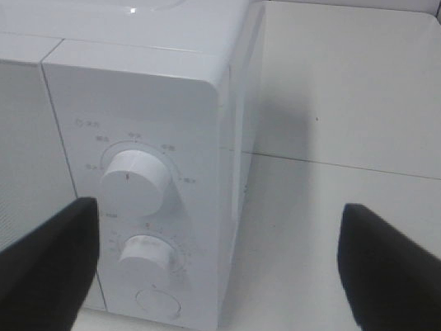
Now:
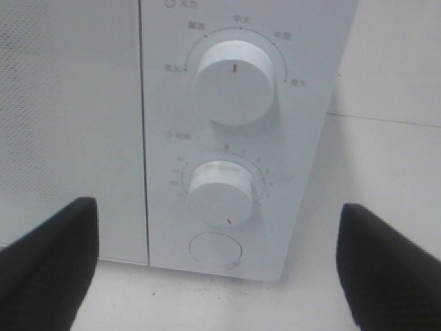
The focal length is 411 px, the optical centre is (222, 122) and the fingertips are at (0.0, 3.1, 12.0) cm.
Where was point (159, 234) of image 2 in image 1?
[109, 287]
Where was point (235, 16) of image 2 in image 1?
[129, 133]
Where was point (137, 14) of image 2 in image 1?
[58, 129]
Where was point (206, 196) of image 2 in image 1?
[130, 266]
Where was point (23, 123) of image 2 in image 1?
out of view
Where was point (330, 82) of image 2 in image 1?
[215, 180]
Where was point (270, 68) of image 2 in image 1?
[161, 172]
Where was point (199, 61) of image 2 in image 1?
[109, 164]
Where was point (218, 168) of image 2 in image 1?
[141, 243]
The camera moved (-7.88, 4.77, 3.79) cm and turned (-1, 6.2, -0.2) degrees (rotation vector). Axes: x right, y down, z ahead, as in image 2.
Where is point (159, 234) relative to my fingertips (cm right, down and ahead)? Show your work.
Match in image 1: (109, 287)
Lens distortion: small
With the camera's turn undone = (109, 287) rotated by (1, -6.2, 0.2) degrees = (60, 284)
Disparity in x = 60 - 159 = -99 px
Pixels from centre = 60 - 222 = -162 px
Depth = (focal length * move right - pixels from centre * move ahead) / disparity = (411 * (-7.88) - (-162) * 3.79) / (-99) = (-3238.68 - (-613.98)) / (-99) = -2624.7 / (-99) = 26.5 cm
Right of the camera = (x - centre x) * depth / focal length = (159 - 222) * 26.5 / 411 = -4.1 cm
Down from the camera = (y - centre y) * depth / focal length = (234 - 122) * 26.5 / 411 = 7.2 cm
From the fingertips = (right, down, depth) - fingertips = (-4.1, 7.2, 26.5) - (0.0, 3.1, 12.0) = (-4.1, 4.1, 14.5) cm
Would closing now pinch that exact spot? no
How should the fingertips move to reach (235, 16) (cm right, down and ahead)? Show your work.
Match in image 1: (129, 133)
Lens distortion: small
With the camera's turn undone = (129, 133) rotated by (1, -6.2, 0.2) degrees = (81, 126)
Disparity in x = 81 - 235 = -154 px
Pixels from centre = 81 - 222 = -141 px
Depth = (focal length * move right - pixels from centre * move ahead) / disparity = (411 * (-7.88) - (-141) * 3.79) / (-154) = (-3238.68 - (-534.39)) / (-154) = -2704.29 / (-154) = 17.6 cm
Right of the camera = (x - centre x) * depth / focal length = (235 - 222) * 17.6 / 411 = 0.6 cm
Down from the camera = (y - centre y) * depth / focal length = (16 - 122) * 17.6 / 411 = -4.5 cm
From the fingertips = (right, down, depth) - fingertips = (0.6, -4.5, 17.6) - (0.0, 3.1, 12.0) = (0.6, -7.6, 5.6) cm
Would closing now pinch that exact spot? no
